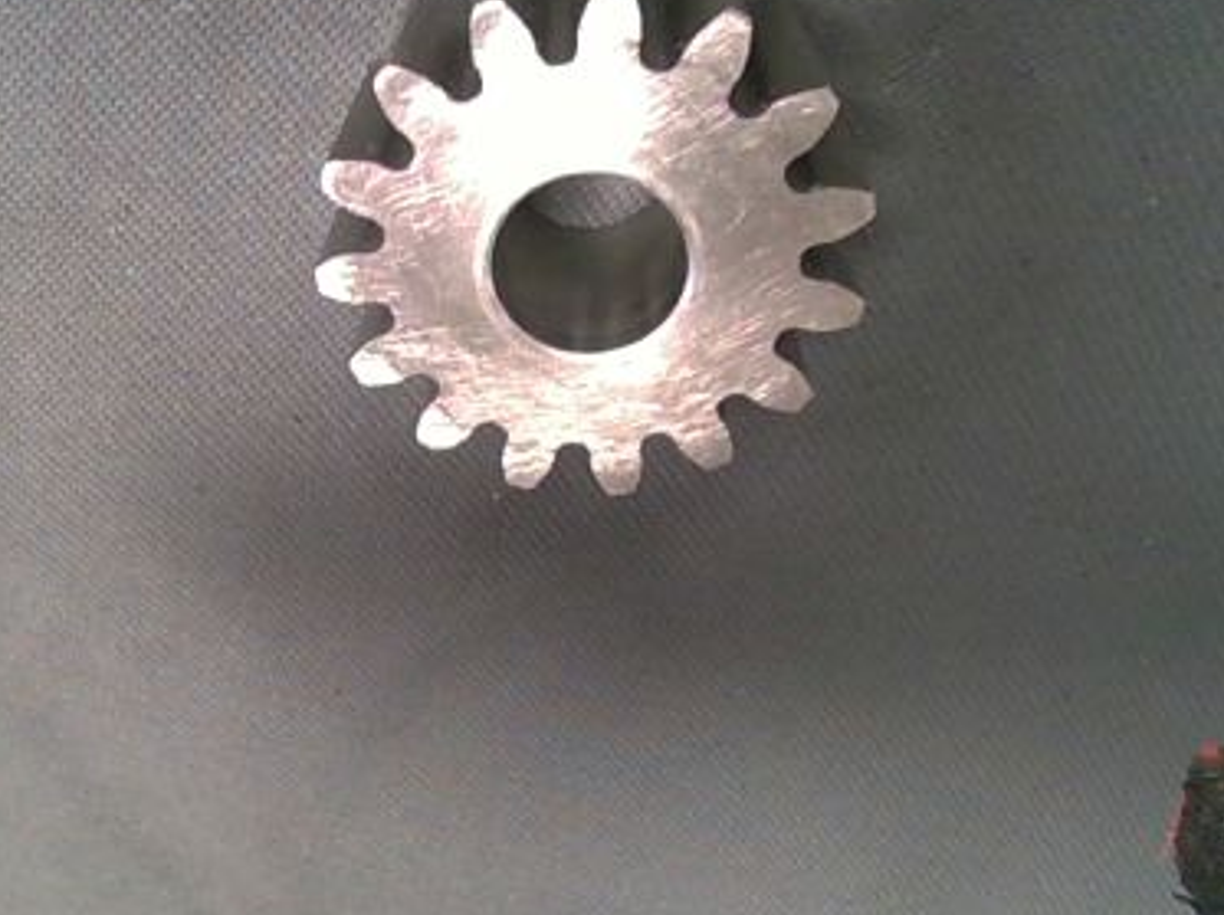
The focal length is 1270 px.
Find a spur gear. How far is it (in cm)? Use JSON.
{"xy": [605, 342], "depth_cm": 10.1}
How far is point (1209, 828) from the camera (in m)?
0.09
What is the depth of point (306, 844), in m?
0.17
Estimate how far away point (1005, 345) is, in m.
0.12
